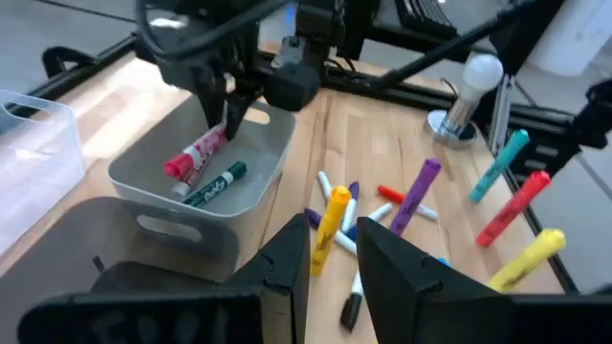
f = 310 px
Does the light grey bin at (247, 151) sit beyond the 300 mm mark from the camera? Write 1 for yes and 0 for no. 1
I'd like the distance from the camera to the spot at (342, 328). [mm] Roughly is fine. 290 mm
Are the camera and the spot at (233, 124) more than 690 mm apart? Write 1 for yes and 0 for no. 0
